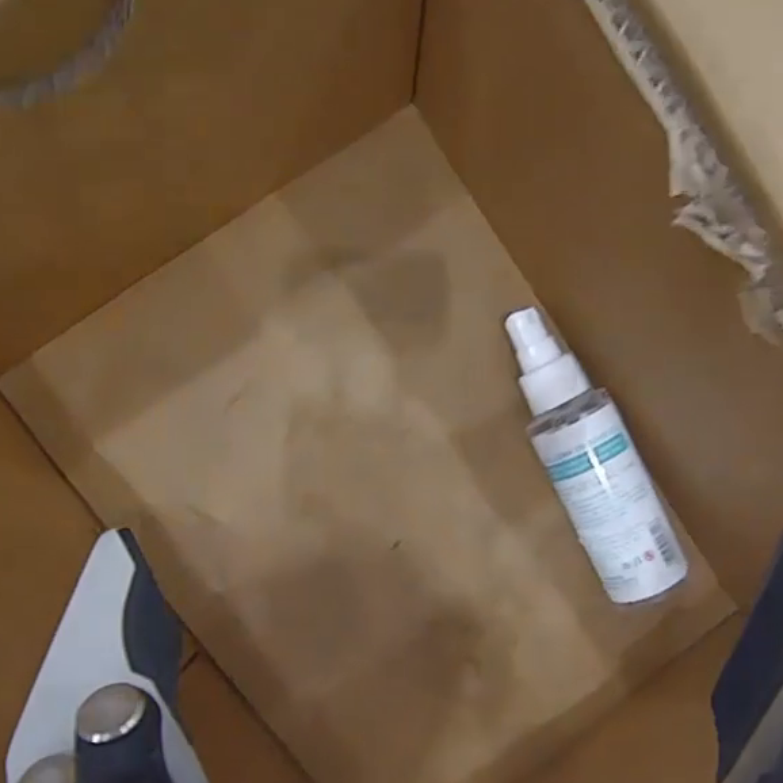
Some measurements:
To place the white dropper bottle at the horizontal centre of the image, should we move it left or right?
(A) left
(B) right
(A)
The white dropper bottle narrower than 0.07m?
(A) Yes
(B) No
(A)
